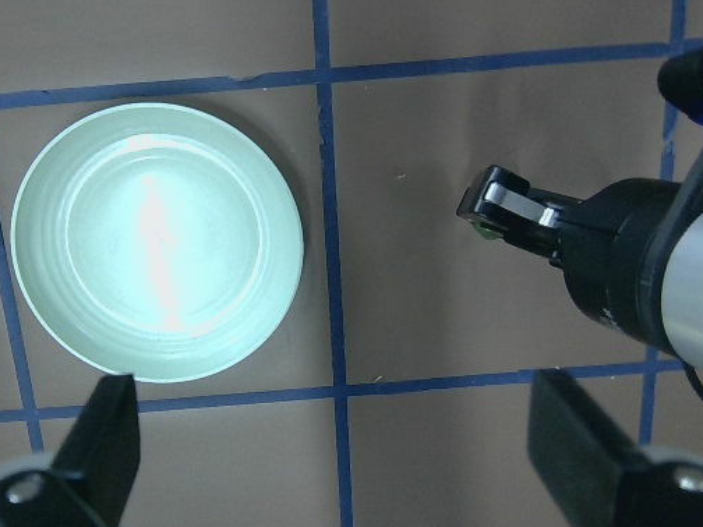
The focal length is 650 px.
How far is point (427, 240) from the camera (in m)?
0.471
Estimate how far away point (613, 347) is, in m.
0.496
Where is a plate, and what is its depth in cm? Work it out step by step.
Position in the image: (158, 229)
Endpoints: (13, 242), (301, 242)
Size in pixels = 301 - 13 = 288 px
Physical size ≈ 19.6 cm
Distance = focal length · physical size / size in pixels = 650 · 19.6 / 288 = 44.2 cm
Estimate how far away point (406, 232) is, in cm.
47.0
